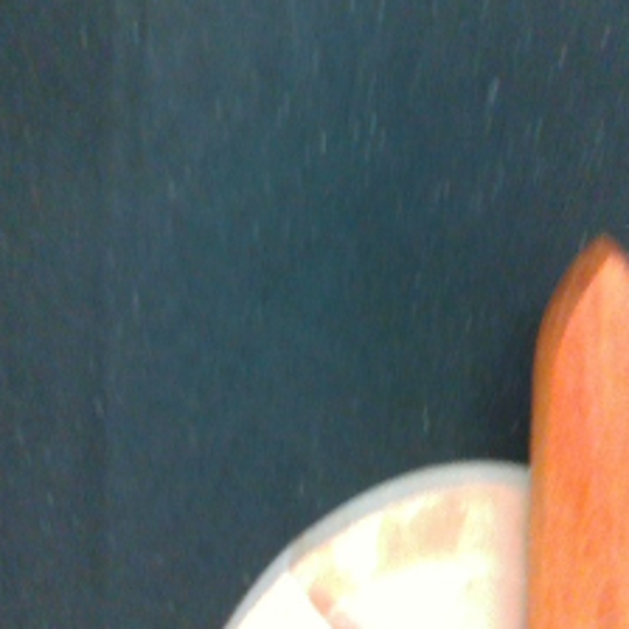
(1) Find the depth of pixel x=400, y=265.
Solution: roughly 12.1 centimeters
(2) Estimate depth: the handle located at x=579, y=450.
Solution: roughly 10.4 centimeters
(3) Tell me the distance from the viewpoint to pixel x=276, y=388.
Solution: roughly 12.4 centimeters
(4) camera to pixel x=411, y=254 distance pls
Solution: roughly 12.1 centimeters
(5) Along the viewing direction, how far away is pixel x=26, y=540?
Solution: roughly 12.7 centimeters
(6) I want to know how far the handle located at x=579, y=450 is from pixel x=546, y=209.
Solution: roughly 3.0 centimeters
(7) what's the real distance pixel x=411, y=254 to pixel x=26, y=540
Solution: roughly 7.8 centimeters
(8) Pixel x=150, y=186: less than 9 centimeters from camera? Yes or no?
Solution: no
